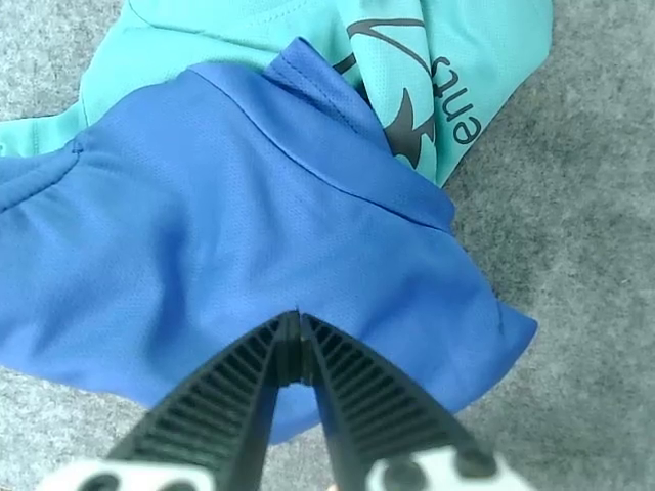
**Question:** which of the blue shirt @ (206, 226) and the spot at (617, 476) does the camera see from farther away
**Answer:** The spot at (617, 476)

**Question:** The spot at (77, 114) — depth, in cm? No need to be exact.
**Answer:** About 23cm

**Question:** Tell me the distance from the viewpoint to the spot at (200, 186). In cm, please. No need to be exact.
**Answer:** About 17cm

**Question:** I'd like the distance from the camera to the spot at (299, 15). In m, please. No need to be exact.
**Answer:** About 0.20m

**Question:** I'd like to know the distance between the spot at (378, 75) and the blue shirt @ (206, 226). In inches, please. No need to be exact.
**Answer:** About 4in

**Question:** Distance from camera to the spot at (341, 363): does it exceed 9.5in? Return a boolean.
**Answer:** False

